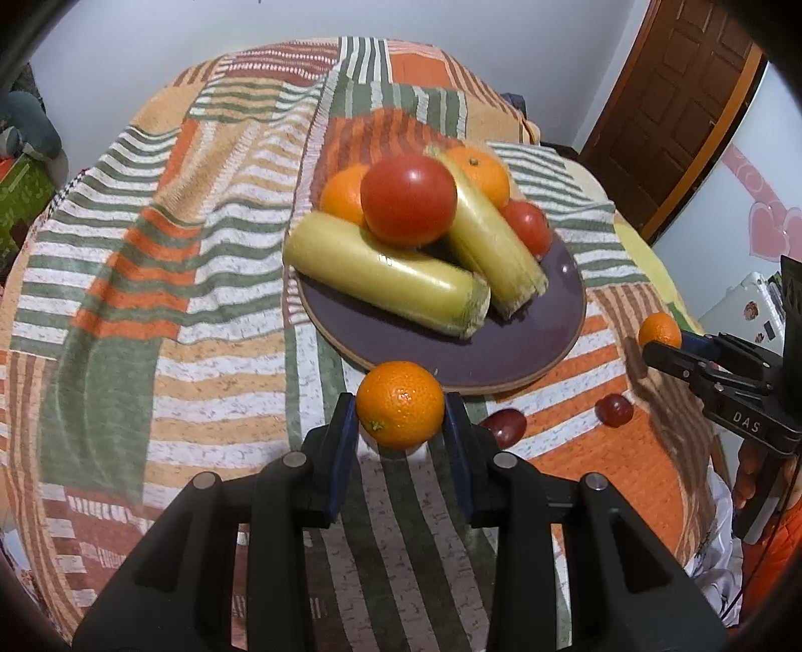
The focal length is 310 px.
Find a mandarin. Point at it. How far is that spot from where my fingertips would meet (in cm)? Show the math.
Where the fingertips would meet: pixel (401, 403), depth ≈ 13.1 cm
Mandarin: pixel (399, 403), depth ≈ 10.5 cm
Forward = object depth − fingertip depth = 10.5 − 13.1 = -2.6 cm
Right of the fingertips ≈ 0.0 cm
Down from the fingertips ≈ -0.7 cm
Straight-line distance = √(forward² + right² + down²) = √((-2.6)² + 0.0² + (-0.7)²) = 2.7 cm
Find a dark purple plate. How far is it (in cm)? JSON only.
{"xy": [501, 361], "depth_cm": 16.1}
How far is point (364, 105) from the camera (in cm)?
33.1
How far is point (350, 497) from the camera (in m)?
0.121
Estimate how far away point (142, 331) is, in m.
0.142
